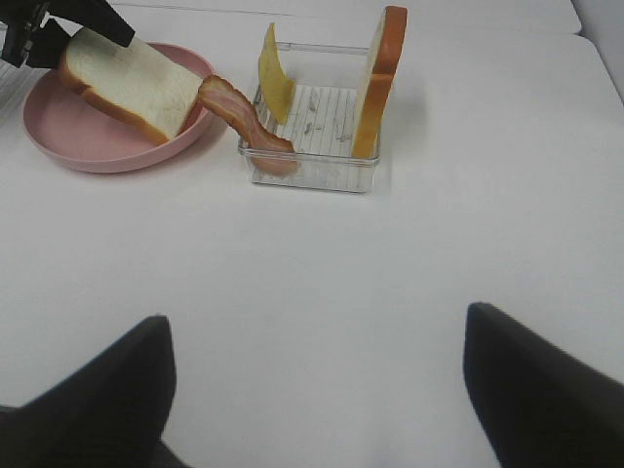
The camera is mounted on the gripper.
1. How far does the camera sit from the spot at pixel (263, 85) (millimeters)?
512 mm
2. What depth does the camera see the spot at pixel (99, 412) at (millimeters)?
81 mm
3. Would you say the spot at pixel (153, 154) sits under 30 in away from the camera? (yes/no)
yes
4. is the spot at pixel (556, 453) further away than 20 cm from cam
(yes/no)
no
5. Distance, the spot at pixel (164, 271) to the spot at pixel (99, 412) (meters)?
0.352 m
